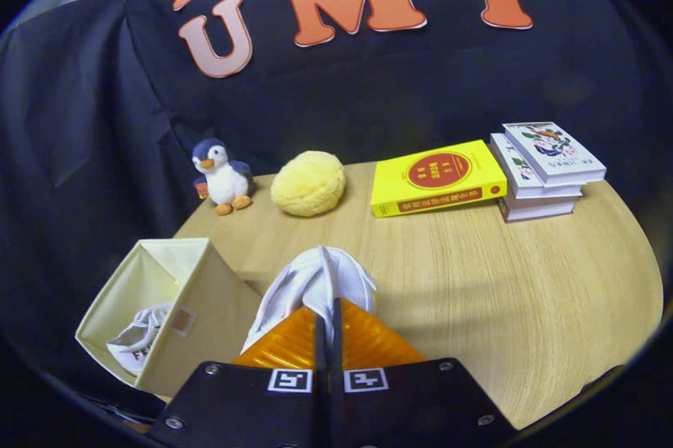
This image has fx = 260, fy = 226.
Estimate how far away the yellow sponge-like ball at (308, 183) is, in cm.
56.2
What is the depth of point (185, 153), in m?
1.002
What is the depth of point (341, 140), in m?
0.782
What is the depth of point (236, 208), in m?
0.683
